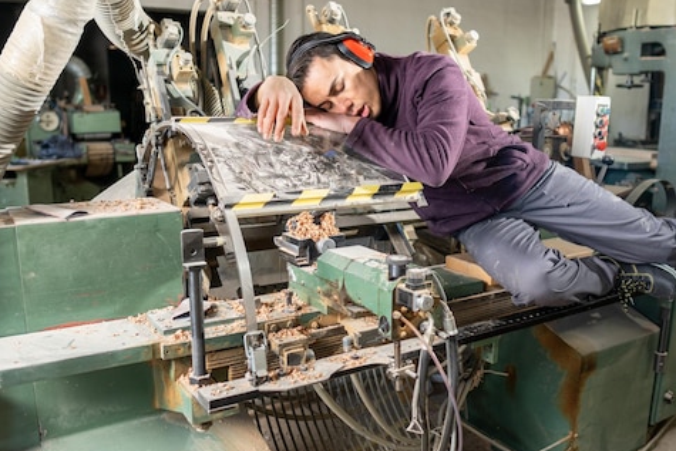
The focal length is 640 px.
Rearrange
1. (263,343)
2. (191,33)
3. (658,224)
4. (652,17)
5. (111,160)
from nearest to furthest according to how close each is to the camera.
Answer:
1. (263,343)
2. (658,224)
3. (191,33)
4. (652,17)
5. (111,160)

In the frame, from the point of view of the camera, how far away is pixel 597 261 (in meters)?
1.79

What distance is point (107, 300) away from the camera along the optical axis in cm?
134

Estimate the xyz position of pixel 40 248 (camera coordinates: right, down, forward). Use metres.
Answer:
(-0.59, 0.05, 1.27)

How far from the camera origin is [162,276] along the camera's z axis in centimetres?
139

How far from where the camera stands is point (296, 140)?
4.79 feet

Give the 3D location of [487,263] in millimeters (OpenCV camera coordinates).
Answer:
(405, 104, 1714)

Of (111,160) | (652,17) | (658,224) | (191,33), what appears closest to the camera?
(658,224)

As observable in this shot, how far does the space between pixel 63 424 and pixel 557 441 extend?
1308 millimetres

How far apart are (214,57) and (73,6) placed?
4.22 ft

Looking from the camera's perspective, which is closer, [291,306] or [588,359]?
[291,306]

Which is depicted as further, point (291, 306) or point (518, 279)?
point (518, 279)

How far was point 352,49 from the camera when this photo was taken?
4.96 ft

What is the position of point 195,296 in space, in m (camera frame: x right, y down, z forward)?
(-0.24, 0.12, 1.10)

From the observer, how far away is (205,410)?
112 centimetres

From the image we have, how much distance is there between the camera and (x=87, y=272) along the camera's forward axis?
1.32m

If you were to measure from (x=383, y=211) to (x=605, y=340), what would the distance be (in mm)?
756

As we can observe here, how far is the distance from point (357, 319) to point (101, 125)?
4.13 m

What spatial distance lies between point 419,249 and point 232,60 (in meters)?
1.05

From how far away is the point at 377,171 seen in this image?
1422 millimetres

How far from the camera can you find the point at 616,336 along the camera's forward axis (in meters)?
1.82

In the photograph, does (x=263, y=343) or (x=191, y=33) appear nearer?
(x=263, y=343)

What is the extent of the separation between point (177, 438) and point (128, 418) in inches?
5.2
